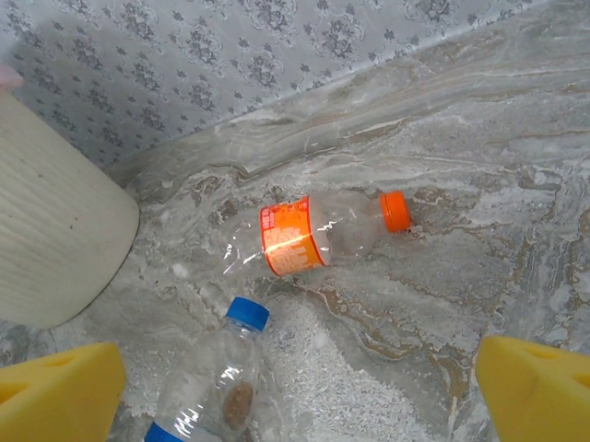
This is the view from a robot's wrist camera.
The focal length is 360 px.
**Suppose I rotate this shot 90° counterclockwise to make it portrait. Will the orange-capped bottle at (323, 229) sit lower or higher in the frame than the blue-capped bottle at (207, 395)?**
Higher

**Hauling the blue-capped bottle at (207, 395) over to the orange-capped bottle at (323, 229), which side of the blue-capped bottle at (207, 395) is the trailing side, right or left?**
Left

